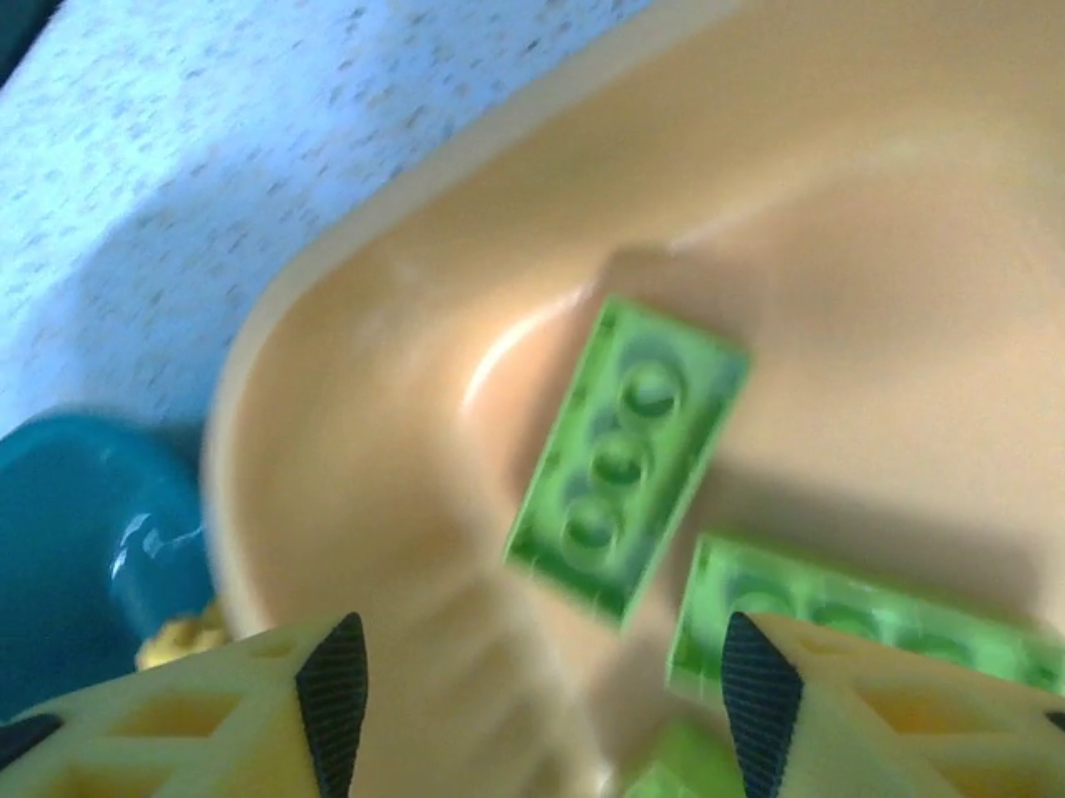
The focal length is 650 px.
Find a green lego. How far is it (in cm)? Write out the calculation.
Position in the image: (656, 383)
Edge pixels: (564, 587), (683, 323)
Span in pixels = √((683 − 564)² + (587 − 323)²) = 290 px
Real span ≈ 6.2 cm
Depth = focal length × real span / span in pixels = 650 × 6.2 / 290 = 13.9 cm
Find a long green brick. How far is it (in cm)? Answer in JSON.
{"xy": [689, 765], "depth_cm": 14.2}
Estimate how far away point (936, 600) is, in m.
0.117
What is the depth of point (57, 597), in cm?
21.6
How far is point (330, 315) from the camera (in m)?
0.104
